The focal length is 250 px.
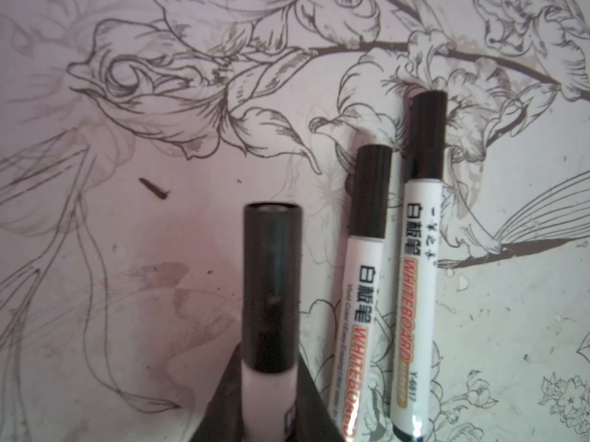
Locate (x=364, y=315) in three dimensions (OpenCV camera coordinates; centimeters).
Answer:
(2.6, 3.4, 10.0)

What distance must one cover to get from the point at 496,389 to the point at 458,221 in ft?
0.280

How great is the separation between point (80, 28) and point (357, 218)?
115mm

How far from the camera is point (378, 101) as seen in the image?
0.113 meters

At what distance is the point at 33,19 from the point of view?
69 millimetres

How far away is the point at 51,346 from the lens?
0.074 metres

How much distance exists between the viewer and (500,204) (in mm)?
140

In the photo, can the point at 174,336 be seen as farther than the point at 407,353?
No

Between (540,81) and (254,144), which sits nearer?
(254,144)

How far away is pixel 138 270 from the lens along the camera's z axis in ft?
0.271

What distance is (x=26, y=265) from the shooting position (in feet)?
0.233

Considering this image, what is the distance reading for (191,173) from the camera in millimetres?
87

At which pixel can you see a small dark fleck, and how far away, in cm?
(155,188), 8.3 cm

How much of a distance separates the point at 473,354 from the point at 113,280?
0.547 ft

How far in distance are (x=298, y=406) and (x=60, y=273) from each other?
8.5 cm

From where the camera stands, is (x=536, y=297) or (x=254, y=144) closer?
(x=254, y=144)

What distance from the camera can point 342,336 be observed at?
0.337 ft

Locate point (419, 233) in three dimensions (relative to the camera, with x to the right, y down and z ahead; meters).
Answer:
(0.050, 0.005, 0.109)
